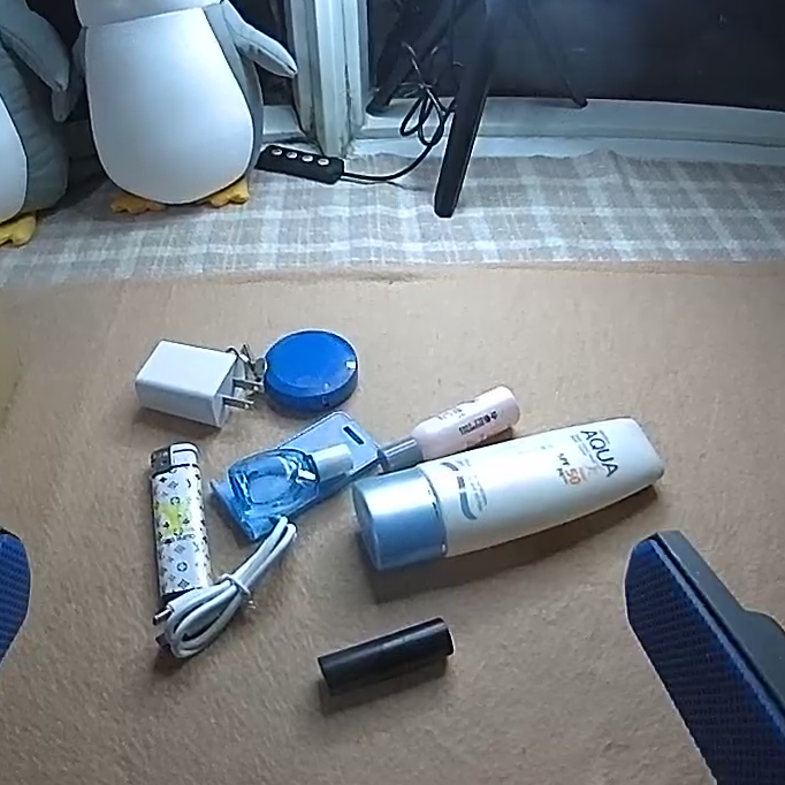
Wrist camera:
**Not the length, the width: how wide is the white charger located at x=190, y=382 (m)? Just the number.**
0.039

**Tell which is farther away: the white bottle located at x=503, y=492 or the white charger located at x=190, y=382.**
white charger

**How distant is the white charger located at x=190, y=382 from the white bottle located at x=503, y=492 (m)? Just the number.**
0.163

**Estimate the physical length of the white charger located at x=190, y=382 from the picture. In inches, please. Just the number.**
2.6

